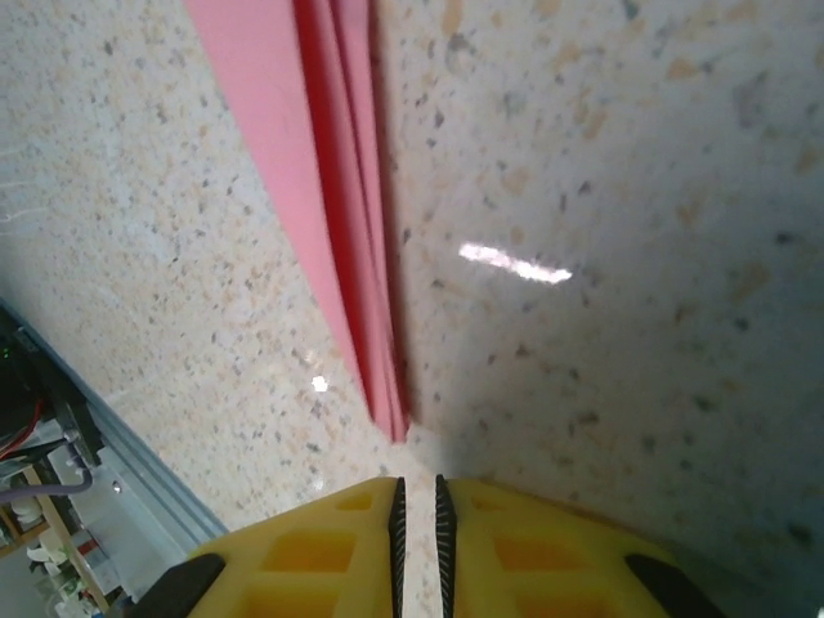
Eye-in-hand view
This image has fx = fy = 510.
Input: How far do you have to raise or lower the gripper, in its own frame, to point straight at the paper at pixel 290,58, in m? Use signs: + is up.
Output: 0.073
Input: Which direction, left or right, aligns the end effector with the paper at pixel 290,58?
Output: left
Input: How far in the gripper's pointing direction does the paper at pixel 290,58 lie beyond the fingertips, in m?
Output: 0.020
